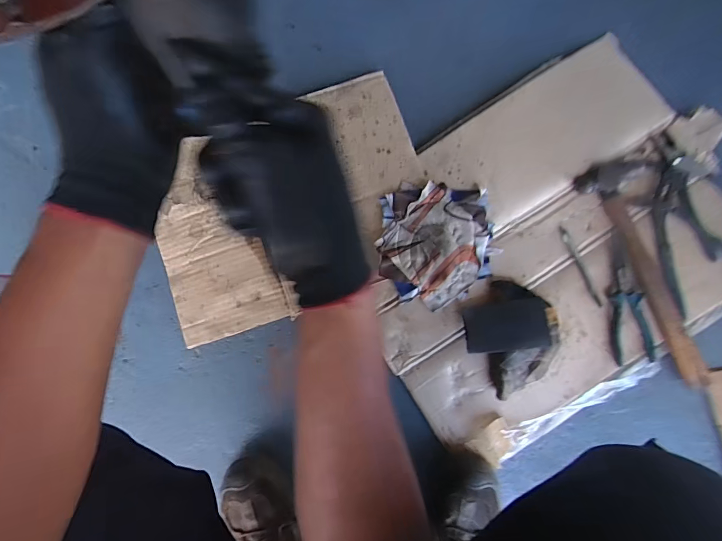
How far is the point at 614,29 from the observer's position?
63.3cm

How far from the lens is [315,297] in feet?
0.784

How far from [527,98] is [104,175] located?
584 mm

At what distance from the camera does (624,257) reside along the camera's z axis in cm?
57.2

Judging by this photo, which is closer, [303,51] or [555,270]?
[555,270]

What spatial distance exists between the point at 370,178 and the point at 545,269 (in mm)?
301

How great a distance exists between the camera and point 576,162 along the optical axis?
576 millimetres

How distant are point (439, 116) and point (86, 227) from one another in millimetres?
524

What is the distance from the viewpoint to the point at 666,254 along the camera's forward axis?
576mm

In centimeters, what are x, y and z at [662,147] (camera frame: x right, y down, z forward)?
(46.6, -19.1, 58.4)

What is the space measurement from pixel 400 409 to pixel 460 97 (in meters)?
0.501

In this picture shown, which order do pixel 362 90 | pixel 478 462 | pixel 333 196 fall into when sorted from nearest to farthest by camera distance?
pixel 333 196, pixel 478 462, pixel 362 90

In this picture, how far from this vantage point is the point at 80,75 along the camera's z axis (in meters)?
0.219

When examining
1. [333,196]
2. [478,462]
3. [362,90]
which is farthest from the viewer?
[362,90]

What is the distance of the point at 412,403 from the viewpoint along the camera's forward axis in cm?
57.1

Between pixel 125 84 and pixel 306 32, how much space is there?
0.516 m

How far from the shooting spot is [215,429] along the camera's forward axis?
0.590 metres

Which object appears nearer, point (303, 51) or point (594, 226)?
point (594, 226)

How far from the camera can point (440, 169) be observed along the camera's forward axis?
0.584m

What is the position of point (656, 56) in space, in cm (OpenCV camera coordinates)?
(54.6, -39.5, 69.6)

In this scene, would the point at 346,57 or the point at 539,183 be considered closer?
the point at 539,183

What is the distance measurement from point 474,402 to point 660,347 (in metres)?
0.285

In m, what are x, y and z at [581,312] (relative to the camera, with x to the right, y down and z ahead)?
(0.334, 0.064, 0.571)
